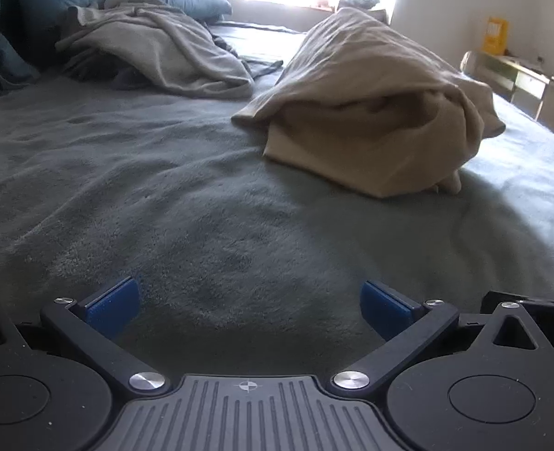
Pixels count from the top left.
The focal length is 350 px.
1. distance the spot at pixel column 320, row 267 and the spot at pixel column 480, row 57
[cm] Round it.
237
2. Distance of the spot at pixel column 262, row 36 from the lens in cm? Round it.
111
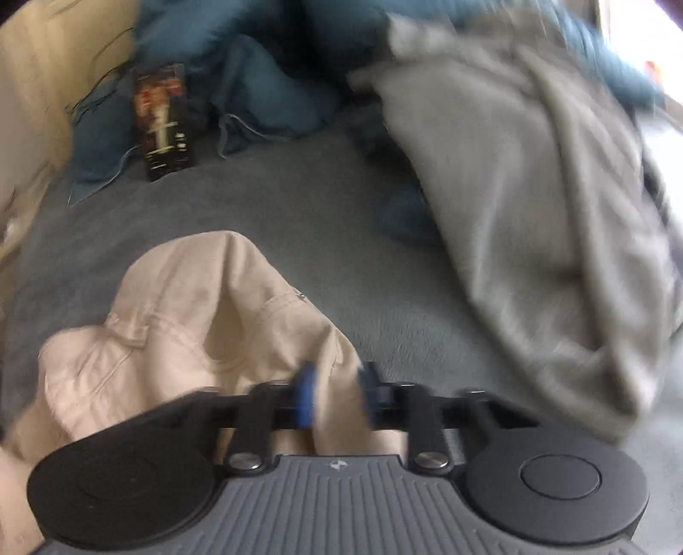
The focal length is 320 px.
3. distance the spot at pixel column 359, row 88 and the spot at pixel column 113, row 84
[cm] Round it.
44
4. Distance of the spot at pixel column 359, row 88 from the lens in cm? Round it.
29
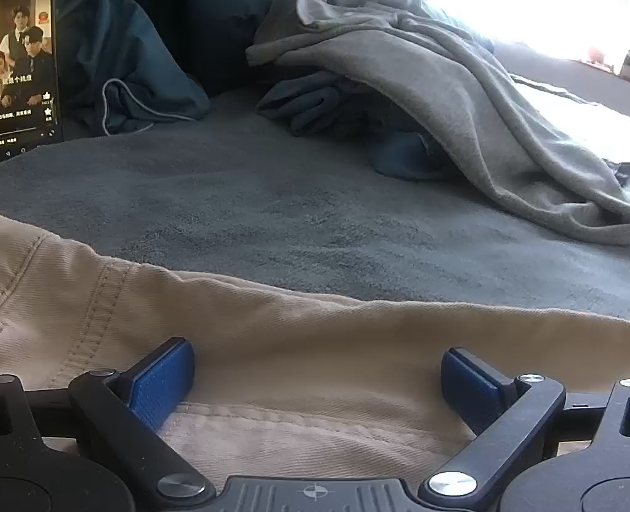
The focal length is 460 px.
5. distance the spot at pixel column 285, row 13 and the spot at pixel column 122, row 492
[cm] Round it.
49
6. Distance of the spot at pixel column 341, row 49 from the lens in cm? Round it.
39
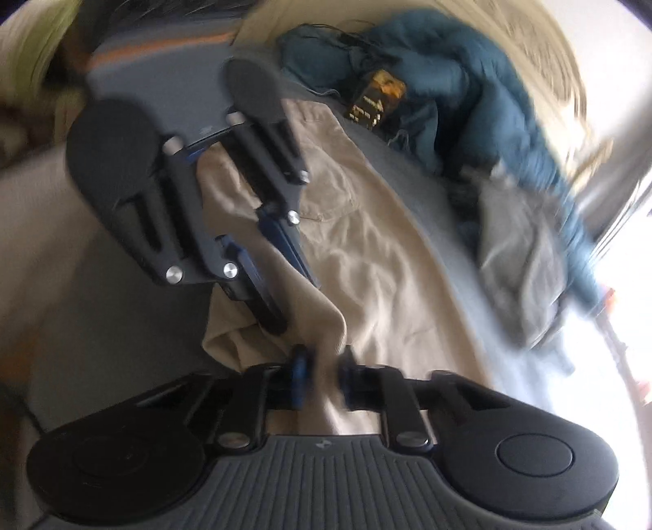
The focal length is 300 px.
7. distance the spot at pixel column 515, row 203 and the spot at pixel column 206, row 59
[cm] Round it.
58
8. Distance of the spot at pixel column 420, row 297 from the lens in cm? Round it.
25
